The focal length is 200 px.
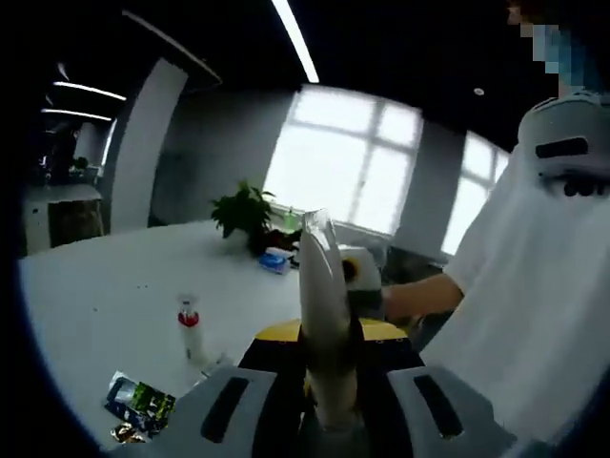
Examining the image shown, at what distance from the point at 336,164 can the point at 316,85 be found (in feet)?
3.91

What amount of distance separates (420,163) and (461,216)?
32.72 inches

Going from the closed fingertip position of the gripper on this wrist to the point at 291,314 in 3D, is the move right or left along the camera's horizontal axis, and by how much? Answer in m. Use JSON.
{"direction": "left", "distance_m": 0.109}

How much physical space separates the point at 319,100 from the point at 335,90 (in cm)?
25.7

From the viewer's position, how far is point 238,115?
228.5 centimetres

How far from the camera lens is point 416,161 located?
2.08 metres

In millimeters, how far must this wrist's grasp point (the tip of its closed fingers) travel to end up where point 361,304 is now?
94

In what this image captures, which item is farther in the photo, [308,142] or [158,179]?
[158,179]

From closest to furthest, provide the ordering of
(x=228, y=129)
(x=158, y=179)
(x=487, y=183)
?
(x=487, y=183) < (x=228, y=129) < (x=158, y=179)

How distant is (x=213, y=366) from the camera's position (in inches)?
11.64

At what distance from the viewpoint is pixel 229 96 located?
2251 mm

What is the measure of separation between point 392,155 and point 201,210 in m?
2.68

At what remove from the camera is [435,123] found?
198.0 centimetres

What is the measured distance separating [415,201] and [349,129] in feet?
3.84

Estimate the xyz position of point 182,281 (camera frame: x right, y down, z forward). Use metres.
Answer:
(-0.509, 0.167, 0.576)

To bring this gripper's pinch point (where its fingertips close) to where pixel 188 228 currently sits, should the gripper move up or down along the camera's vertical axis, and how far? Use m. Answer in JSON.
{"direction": "up", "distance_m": 0.094}

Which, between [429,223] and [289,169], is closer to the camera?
[429,223]

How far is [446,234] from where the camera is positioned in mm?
2132

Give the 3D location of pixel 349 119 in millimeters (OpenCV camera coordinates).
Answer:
(302, -1417, 2182)

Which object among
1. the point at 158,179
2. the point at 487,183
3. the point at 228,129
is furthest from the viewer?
the point at 158,179

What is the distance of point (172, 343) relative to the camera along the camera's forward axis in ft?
1.05

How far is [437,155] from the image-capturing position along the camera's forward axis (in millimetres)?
2034

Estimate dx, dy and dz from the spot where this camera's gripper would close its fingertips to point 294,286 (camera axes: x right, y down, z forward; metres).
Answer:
(-0.125, 0.170, 0.714)

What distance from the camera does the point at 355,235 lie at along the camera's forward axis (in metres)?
2.32

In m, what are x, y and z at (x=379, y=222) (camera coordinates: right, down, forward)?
(0.652, -0.145, 2.327)

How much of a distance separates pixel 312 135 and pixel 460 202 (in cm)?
202.1

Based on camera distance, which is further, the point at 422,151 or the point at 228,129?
the point at 228,129
